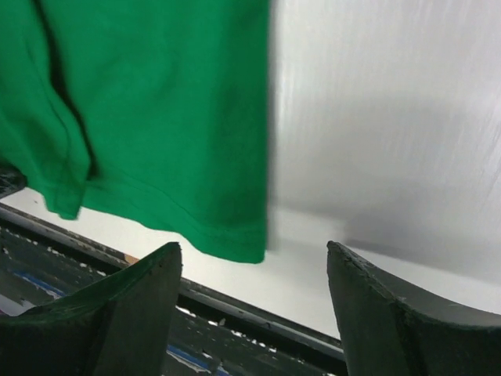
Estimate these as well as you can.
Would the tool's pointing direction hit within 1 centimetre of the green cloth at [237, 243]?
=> no
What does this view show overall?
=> A piece of fabric lies on a smooth, pale surface, partly folded at the left. Two dark gripper fingers reach in from the bottom of the view, and a darker, cluttered area shows beyond the edge of the surface.
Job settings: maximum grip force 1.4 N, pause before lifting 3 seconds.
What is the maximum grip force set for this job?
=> The maximum grip force is 1.4 N.
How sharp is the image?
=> Somewhat soft and slightly blurry
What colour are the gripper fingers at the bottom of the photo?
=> Black or very dark grey
